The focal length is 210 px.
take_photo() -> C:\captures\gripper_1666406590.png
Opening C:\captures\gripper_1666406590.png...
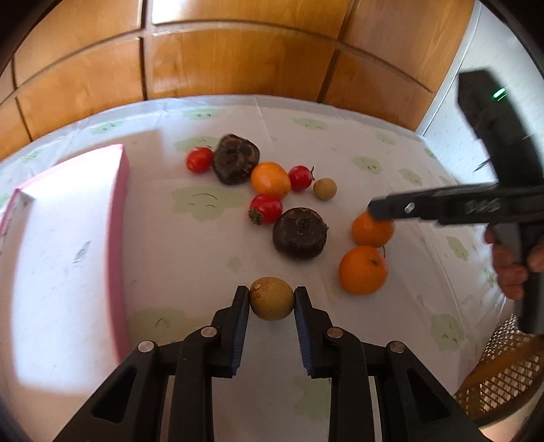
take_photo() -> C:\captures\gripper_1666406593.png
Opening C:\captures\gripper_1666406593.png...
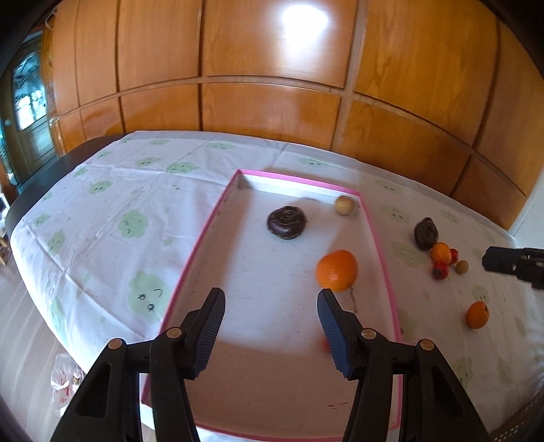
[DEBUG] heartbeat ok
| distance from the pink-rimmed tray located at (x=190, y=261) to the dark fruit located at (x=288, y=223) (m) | 0.11 |
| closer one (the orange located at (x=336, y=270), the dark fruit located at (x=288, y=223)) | orange |
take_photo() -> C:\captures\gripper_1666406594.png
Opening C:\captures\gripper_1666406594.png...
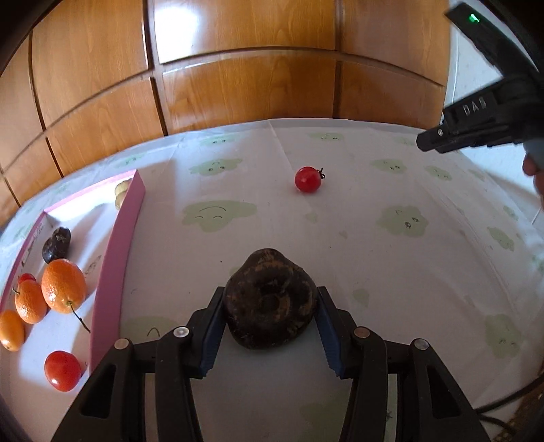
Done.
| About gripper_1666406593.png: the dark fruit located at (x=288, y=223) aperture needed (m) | 0.04 |
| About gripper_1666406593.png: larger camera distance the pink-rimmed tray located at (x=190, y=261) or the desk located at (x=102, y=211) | desk |
